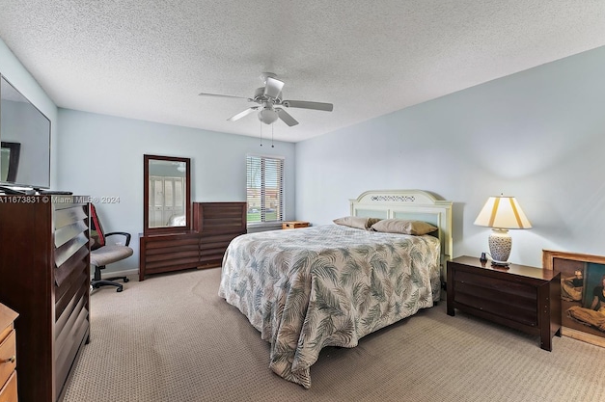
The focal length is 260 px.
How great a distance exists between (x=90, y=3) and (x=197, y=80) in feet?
3.86

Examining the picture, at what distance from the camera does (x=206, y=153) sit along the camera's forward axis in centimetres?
499

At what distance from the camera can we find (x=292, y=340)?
190 cm

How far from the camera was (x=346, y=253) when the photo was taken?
2292 millimetres

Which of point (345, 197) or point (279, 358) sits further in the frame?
point (345, 197)

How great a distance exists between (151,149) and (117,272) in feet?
6.80

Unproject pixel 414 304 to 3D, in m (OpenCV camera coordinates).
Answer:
(1.18, 1.09, 2.74)

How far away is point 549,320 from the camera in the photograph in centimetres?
214

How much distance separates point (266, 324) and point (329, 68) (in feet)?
8.13

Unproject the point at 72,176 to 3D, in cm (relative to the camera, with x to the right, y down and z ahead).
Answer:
(-342, -36, 393)

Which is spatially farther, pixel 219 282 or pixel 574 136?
pixel 219 282

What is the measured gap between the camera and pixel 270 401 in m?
1.63

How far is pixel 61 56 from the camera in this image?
242 cm

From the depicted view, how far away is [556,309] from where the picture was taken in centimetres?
232

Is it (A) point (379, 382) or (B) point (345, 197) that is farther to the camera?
(B) point (345, 197)

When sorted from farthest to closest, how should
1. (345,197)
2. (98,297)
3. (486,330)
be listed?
(345,197), (98,297), (486,330)

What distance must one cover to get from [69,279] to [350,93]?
3252mm

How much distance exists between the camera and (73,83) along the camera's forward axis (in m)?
3.00

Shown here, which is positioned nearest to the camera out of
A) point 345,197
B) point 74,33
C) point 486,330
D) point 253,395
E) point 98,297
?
point 253,395

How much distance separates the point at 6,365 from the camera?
3.56ft

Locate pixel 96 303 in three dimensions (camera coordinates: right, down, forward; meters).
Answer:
(-2.45, 1.22, 3.15)

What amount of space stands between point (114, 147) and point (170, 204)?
122 cm

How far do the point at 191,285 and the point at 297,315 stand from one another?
95.0 inches
